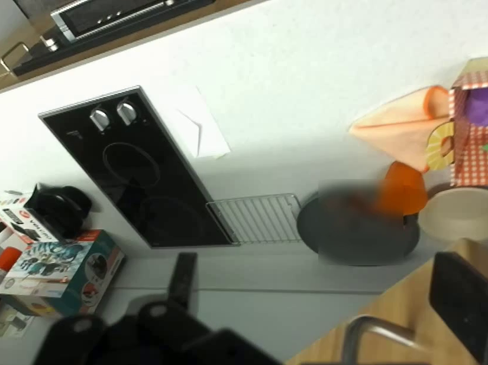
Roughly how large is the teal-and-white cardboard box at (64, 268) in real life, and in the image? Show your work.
True span ≈ 29.6 cm
Endpoints: (36, 315), (88, 230)
Span in pixels = √((88 - 36)² + (315 - 230)²) = 100 px
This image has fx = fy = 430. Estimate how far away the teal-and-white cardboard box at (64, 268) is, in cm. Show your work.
Depth = focal length × true span / span in pixels = 430 × 29.6 / 100 = 127.3 cm
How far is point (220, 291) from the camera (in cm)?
117.6
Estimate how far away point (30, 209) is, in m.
1.240
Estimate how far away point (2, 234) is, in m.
1.410
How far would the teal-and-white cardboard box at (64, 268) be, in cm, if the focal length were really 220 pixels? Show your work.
Depth = focal length × true span / span in pixels = 220 × 29.6 / 100 = 65.1 cm
